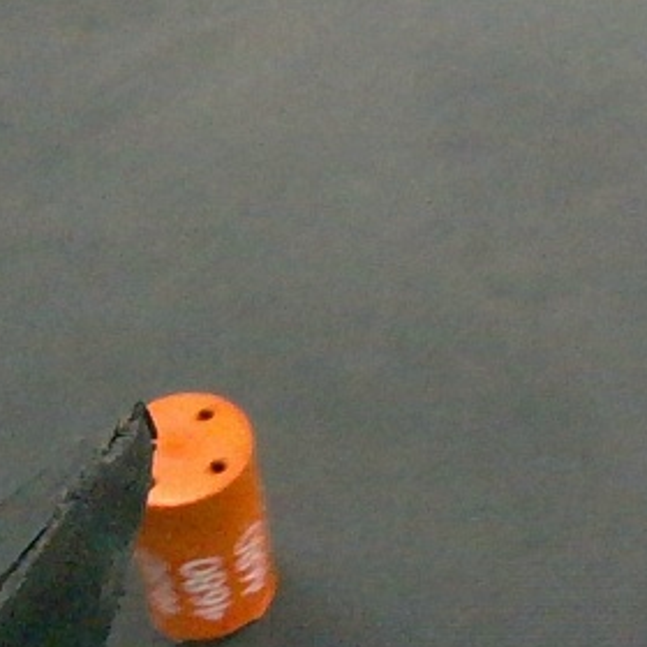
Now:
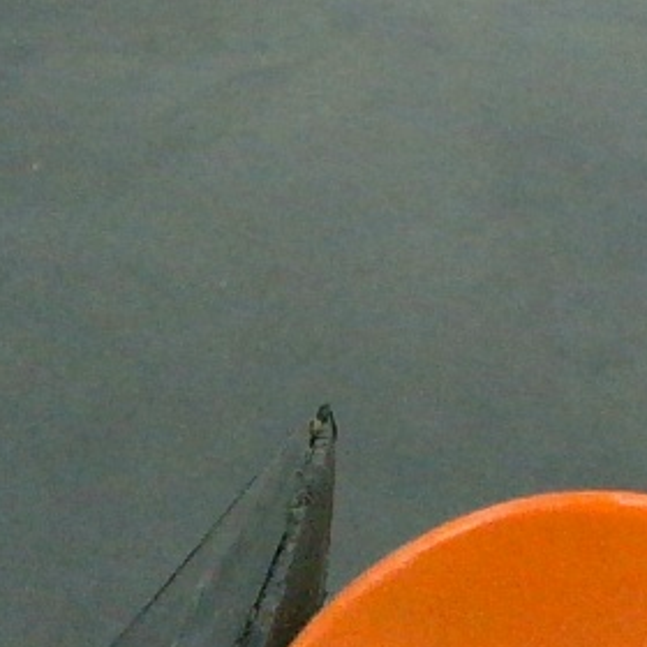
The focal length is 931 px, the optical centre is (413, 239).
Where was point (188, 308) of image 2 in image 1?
[120, 274]
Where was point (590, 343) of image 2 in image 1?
[531, 279]
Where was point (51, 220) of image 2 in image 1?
out of view
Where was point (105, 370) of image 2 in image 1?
[34, 341]
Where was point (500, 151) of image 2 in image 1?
[444, 97]
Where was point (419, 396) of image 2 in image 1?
[354, 343]
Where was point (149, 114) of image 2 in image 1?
[85, 86]
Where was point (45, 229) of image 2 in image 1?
out of view
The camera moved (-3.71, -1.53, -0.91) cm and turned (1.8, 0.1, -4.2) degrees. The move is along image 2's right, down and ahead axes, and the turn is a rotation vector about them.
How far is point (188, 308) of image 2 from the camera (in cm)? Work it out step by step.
In image 1: (120, 274)
Lens distortion: small
With the camera's turn undone = (120, 274) rotated by (-1.8, -0.1, 4.2) degrees = (115, 282)
Disparity in x = 115 - 188 = -73 px
Pixels from centre = 115 - 413 = -298 px
Depth = (focal length * move right - pixels from centre * move ahead) / disparity = (931 * (-3.71) - (-298) * (-0.91)) / (-73) = (-3454.01 - 271.18) / (-73) = -3725.19 / (-73) = 51.0 cm
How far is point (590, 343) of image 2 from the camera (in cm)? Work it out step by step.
In image 1: (531, 279)
Lens distortion: small
With the camera's turn undone = (531, 279) rotated by (-1.8, -0.1, 4.2) degrees = (525, 317)
Disparity in x = 525 - 590 = -65 px
Pixels from centre = 525 - 413 = 112 px
Depth = (focal length * move right - pixels from centre * move ahead) / disparity = (931 * (-3.71) - 112 * (-0.91)) / (-65) = (-3454.01 - (-101.92)) / (-65) = -3352.09 / (-65) = 51.6 cm
